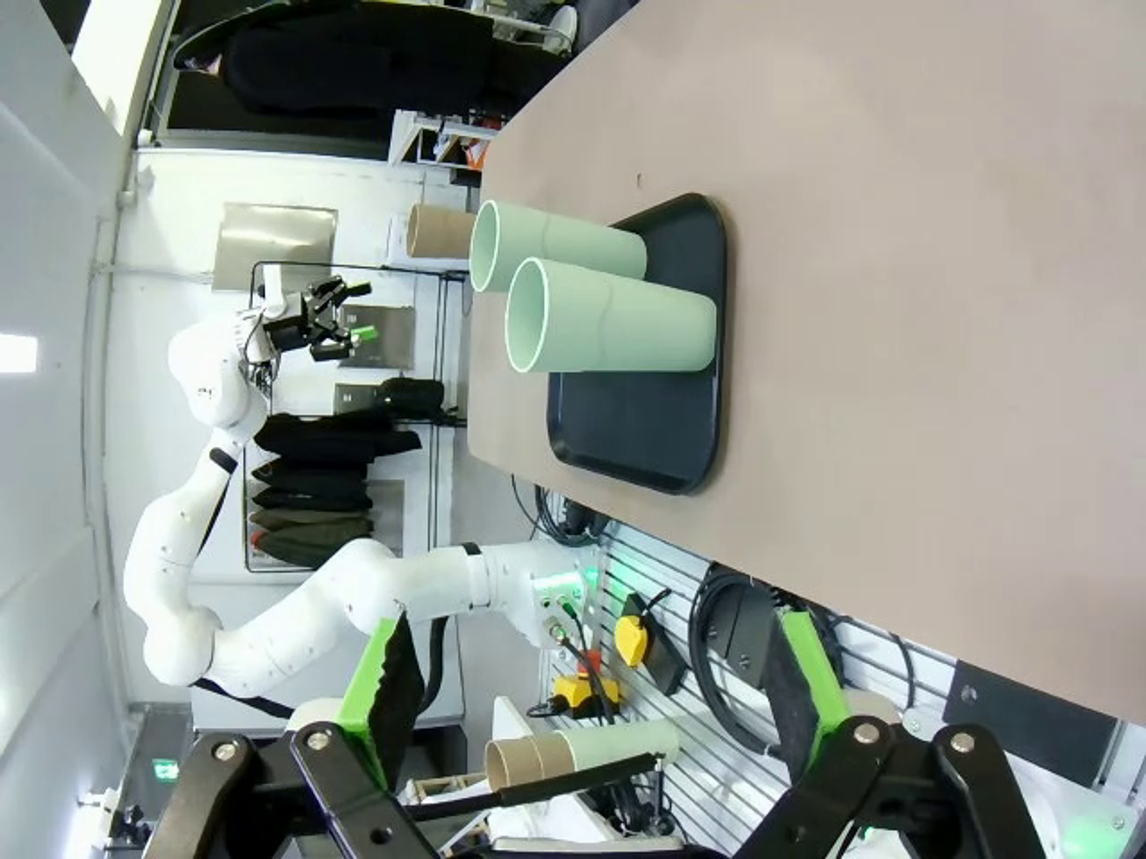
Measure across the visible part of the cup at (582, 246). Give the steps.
True span ≈ 17.1 cm
Edges: (470, 246), (643, 246)
Apparent span = 643 − 470 = 173 px
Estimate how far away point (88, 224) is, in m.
2.82
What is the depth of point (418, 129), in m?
3.05
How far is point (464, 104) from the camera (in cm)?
226.0
